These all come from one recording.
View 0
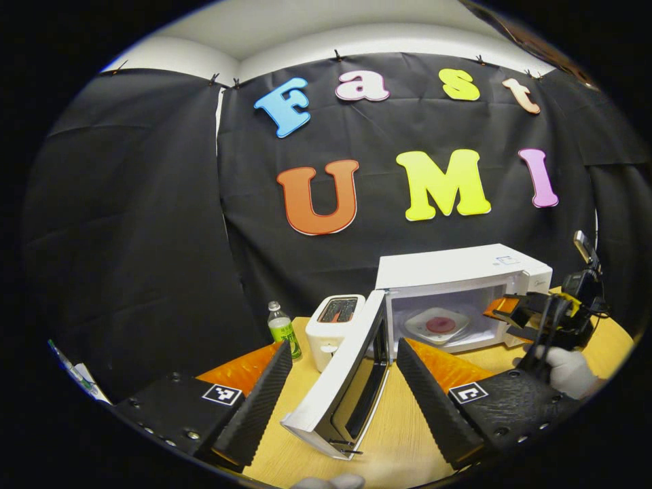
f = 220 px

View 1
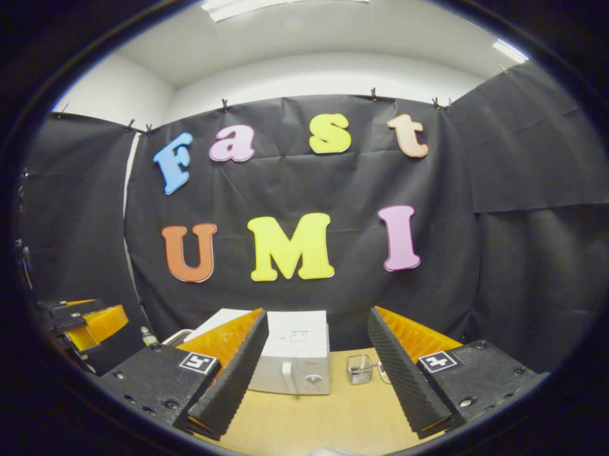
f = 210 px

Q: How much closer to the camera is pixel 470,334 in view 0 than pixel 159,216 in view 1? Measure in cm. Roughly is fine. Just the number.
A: 42
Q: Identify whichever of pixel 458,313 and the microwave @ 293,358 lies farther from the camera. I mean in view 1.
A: pixel 458,313
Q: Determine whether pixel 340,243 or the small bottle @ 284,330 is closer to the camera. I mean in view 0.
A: small bottle @ 284,330
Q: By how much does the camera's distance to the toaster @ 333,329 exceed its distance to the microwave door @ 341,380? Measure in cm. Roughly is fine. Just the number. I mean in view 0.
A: 24
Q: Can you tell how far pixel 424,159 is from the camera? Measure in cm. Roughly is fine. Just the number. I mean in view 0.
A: 68
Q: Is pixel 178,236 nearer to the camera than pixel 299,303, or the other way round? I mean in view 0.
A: pixel 178,236
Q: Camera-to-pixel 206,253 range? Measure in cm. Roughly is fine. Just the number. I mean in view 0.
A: 72
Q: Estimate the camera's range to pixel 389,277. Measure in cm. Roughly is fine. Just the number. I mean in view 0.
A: 44
